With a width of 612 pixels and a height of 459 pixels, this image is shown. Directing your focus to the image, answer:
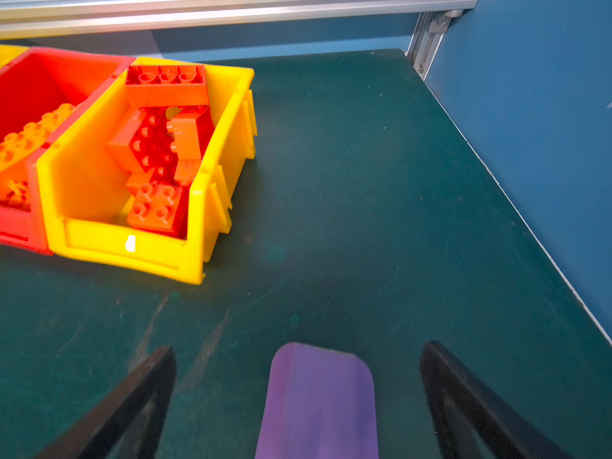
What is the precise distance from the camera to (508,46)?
1.025 feet

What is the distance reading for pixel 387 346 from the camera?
19.8 cm

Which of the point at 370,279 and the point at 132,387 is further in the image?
the point at 370,279

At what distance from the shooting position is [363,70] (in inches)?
15.09

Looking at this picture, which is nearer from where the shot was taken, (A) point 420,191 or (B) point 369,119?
(A) point 420,191

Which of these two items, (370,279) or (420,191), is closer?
(370,279)

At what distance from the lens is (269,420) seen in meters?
0.16

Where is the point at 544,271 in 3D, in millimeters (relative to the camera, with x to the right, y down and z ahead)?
(203, 33, 238)

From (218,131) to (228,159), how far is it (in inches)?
1.05

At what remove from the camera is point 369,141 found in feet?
1.00

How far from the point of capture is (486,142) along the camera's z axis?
0.34 meters

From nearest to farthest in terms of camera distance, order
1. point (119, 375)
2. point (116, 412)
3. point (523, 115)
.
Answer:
point (116, 412)
point (119, 375)
point (523, 115)

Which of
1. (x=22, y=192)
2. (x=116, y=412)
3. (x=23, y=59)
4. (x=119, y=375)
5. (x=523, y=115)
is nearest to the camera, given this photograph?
(x=116, y=412)

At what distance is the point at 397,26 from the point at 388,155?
0.790ft

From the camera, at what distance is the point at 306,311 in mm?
206

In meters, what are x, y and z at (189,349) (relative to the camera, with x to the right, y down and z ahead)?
(-0.085, 0.081, 0.186)

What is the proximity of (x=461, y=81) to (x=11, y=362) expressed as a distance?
0.56m

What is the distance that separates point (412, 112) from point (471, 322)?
0.24 m

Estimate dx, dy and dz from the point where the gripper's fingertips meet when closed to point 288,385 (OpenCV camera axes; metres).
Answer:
(-0.004, 0.048, 0.072)

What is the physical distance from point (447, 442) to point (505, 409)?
0.03 m

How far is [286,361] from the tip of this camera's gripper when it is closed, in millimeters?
92

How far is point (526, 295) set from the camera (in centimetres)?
22.5

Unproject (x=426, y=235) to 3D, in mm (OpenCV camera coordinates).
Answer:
(110, 4, 248)

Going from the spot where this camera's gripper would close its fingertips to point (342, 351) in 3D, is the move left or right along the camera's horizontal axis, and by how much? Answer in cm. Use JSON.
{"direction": "right", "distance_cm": 3.3}

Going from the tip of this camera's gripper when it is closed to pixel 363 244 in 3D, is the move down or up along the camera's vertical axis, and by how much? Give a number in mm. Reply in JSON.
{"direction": "up", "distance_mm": 33}

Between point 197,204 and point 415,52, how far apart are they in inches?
17.06

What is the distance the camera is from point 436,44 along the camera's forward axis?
404 mm
